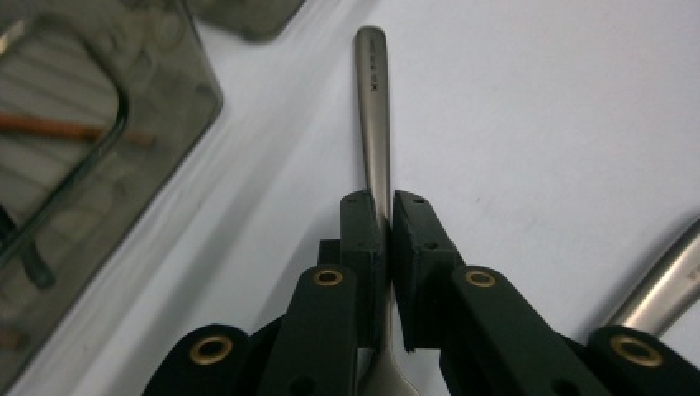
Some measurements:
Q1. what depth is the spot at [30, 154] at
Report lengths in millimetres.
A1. About 124mm.

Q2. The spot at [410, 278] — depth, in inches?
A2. The spot at [410, 278] sits about 3.0in away.

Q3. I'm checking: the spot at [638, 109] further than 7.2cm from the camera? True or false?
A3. True

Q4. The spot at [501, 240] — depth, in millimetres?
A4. About 117mm.

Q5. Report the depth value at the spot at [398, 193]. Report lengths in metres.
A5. 0.096m, roughly.

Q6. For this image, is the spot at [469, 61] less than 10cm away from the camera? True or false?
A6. False

